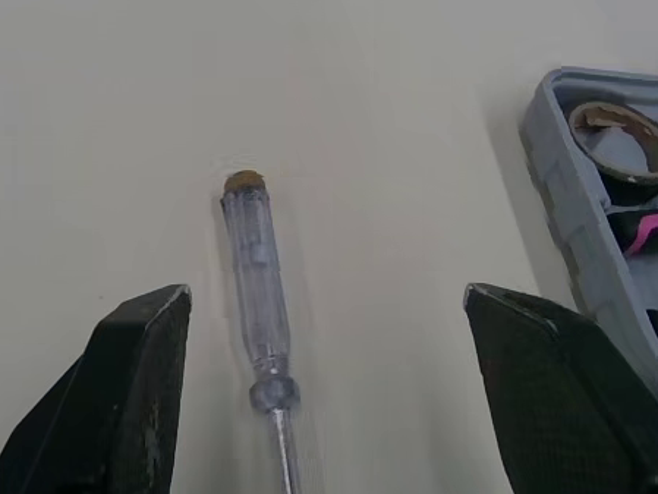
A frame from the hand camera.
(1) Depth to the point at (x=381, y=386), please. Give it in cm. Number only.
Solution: 16.4
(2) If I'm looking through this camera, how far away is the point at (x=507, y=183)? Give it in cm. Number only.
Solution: 22.0
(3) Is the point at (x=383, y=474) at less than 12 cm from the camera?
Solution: nope
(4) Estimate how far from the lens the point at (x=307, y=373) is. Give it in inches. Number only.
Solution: 6.3
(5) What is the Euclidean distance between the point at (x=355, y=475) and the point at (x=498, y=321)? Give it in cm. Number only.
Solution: 7.7
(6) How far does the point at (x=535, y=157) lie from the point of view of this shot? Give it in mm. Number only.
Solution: 221
